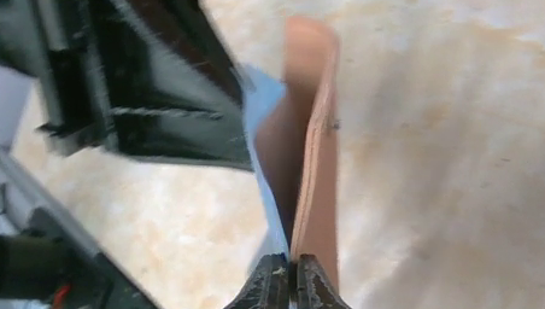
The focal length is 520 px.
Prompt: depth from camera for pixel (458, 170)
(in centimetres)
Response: 26.8 cm

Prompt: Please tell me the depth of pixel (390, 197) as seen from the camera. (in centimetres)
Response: 29.3 cm

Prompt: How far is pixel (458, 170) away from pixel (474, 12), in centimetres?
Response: 8.7 cm

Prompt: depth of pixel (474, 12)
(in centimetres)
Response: 28.2 cm

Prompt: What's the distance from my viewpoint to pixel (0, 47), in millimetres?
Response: 246 mm

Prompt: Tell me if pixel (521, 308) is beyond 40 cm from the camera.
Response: Nope

